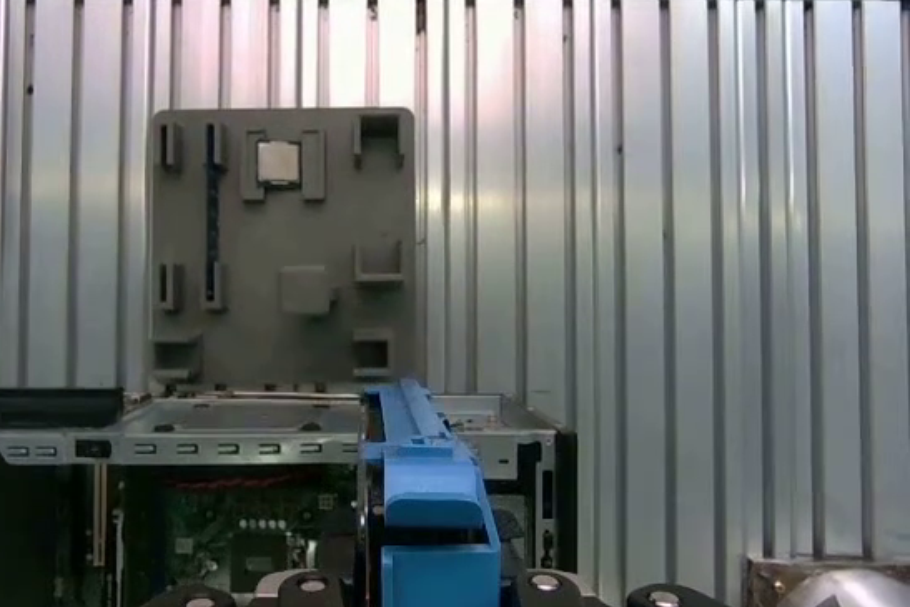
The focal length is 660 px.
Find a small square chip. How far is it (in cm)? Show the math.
Location: (281, 163)
Endpoints: (278, 140), (278, 185)
Apparent span = 185 − 140 = 45 px
True span ≈ 3.5 cm
Depth = focal length × true span / apparent span = 660 × 3.5 / 45 = 51.3 cm
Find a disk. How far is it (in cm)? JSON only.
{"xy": [428, 537], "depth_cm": 12.3}
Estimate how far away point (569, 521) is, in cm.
35.4
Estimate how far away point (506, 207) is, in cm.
53.3
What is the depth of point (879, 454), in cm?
52.7
